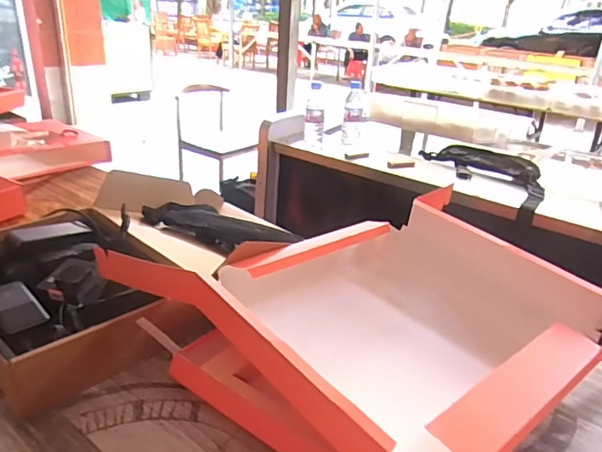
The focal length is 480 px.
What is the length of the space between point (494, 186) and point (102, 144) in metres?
1.128

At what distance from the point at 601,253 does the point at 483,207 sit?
254 mm

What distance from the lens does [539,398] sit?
1.697 ft

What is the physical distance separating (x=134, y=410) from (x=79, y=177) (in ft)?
3.056

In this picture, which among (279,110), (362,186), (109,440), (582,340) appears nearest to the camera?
(109,440)

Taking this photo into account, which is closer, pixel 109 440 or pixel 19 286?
pixel 109 440

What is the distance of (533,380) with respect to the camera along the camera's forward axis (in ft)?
1.774

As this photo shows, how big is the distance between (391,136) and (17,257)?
1745 millimetres

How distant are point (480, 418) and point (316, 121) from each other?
1.010m

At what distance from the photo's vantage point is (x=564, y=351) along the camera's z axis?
1.910ft

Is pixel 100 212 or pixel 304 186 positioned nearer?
pixel 100 212

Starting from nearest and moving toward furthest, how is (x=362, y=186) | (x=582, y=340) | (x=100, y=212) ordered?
(x=582, y=340) < (x=100, y=212) < (x=362, y=186)

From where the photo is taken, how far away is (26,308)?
2.163 feet

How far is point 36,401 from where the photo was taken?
0.561 meters

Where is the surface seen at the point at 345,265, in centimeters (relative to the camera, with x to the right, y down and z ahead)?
(7.6, 6.8, 81.9)

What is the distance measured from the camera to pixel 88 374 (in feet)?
1.964

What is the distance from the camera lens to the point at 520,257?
28.08 inches

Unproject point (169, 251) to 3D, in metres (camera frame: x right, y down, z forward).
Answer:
(-0.226, 0.043, 0.825)

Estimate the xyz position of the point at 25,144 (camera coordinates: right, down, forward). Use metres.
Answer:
(-0.749, -0.220, 1.302)

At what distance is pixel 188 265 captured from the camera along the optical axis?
0.802 m

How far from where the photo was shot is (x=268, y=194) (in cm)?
150.7

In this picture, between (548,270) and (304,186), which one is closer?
(548,270)

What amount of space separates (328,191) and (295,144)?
0.913m
